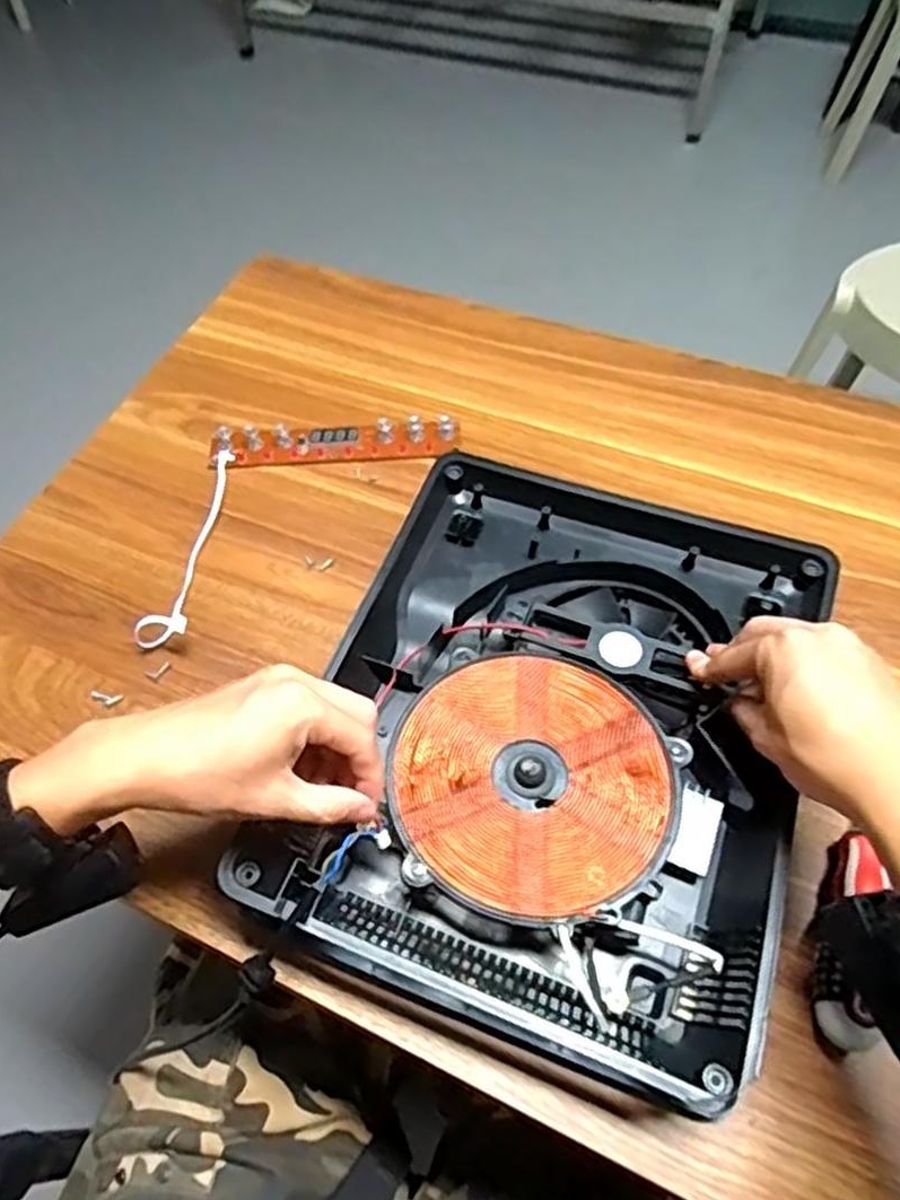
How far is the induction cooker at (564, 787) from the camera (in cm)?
49.3
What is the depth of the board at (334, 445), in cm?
68.1
